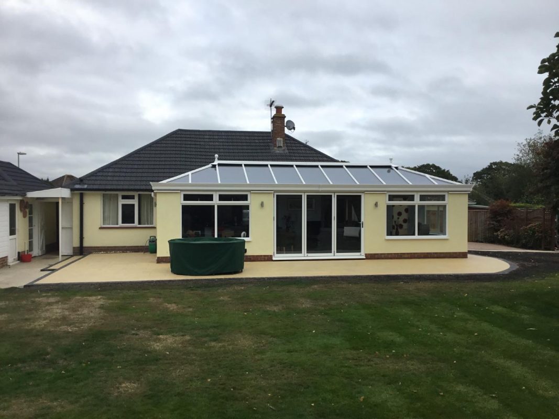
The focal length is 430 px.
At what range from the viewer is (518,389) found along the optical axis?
4.85m

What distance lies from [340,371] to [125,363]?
2.75 metres

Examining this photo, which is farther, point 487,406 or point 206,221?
point 206,221

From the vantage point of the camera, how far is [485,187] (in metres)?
46.3

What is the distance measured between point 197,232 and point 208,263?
2761 millimetres

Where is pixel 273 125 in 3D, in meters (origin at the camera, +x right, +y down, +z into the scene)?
(-0.31, -4.11, 21.41)

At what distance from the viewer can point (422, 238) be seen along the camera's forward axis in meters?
15.5

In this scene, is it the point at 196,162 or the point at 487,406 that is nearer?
the point at 487,406

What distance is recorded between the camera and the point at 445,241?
15688 mm

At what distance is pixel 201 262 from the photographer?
11.9 m

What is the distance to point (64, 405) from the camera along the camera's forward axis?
4395mm

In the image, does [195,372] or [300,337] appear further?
[300,337]

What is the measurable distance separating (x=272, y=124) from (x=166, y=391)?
58.7ft

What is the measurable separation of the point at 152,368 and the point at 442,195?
13.0 metres

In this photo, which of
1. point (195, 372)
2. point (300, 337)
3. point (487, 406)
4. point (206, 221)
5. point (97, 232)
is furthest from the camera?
point (97, 232)

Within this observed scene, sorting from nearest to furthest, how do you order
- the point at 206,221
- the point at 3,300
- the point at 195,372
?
the point at 195,372 < the point at 3,300 < the point at 206,221

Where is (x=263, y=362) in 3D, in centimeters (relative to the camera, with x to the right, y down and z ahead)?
(-20, 197, 562)

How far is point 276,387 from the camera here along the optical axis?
485 centimetres

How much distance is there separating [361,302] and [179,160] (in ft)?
42.3

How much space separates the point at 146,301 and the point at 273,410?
540 cm

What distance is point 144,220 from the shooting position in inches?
703

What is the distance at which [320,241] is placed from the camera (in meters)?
15.0

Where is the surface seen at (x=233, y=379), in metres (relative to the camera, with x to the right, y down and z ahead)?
(-0.54, 1.99, 5.07)
